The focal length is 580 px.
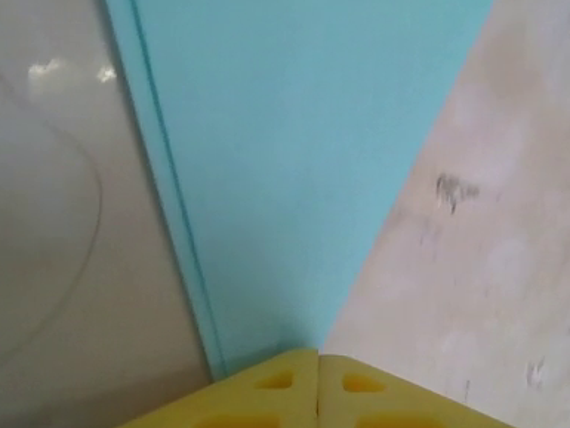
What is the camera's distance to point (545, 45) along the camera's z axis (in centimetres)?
11.8

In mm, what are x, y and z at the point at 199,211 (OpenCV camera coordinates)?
(-12, -1, 82)

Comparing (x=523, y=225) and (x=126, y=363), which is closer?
(x=126, y=363)

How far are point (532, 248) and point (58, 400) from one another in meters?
0.10

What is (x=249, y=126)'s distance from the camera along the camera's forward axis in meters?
0.08

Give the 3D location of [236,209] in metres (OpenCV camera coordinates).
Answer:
(-0.007, -0.001, 0.085)

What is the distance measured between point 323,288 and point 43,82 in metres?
0.05

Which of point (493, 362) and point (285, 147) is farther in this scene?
point (493, 362)

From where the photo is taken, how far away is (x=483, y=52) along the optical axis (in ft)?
0.35

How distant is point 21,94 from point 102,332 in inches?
1.25

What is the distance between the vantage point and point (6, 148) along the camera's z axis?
0.07 metres

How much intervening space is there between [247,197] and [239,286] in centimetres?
1.3

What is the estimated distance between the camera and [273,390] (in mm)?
81

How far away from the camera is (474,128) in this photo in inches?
4.34

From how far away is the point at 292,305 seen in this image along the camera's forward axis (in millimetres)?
94

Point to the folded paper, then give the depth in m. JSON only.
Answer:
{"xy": [295, 77], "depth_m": 0.087}

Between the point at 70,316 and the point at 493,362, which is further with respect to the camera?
the point at 493,362

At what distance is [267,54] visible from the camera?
0.274ft
